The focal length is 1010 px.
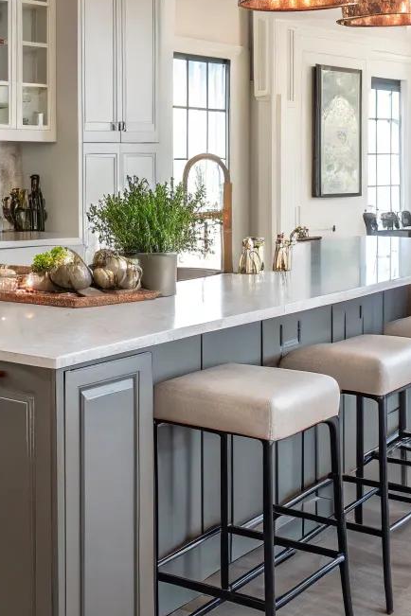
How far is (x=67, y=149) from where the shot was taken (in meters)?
5.90

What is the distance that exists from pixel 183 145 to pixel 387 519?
5.17 meters

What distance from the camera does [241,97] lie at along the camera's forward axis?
8.59 m

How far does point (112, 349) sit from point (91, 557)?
483 millimetres

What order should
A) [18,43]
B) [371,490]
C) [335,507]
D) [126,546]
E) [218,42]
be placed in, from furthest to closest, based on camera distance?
[218,42]
[18,43]
[371,490]
[335,507]
[126,546]

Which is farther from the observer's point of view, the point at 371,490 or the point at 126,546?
the point at 371,490

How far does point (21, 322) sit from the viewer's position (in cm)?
267

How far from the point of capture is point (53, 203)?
602cm

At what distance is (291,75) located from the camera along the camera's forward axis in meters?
8.98

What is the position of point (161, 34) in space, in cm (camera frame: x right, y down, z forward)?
(-28, -177, 636)

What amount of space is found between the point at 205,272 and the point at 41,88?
2.16 meters

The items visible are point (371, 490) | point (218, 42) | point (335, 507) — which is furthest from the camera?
point (218, 42)

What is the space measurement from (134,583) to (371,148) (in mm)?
8759

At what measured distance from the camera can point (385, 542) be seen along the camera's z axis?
10.4 feet

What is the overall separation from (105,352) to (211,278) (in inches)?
50.9

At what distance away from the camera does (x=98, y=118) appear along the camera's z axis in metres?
5.98

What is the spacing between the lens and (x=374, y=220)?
27.2ft

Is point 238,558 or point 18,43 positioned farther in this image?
point 18,43

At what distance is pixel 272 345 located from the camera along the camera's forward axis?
3496mm

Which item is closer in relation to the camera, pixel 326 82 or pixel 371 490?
pixel 371 490

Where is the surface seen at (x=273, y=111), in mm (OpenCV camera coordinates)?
(586, -1702, 8626)

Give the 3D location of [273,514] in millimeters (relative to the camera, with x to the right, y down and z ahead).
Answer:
(168, 514, 2672)

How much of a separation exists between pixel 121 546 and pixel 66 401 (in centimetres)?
43
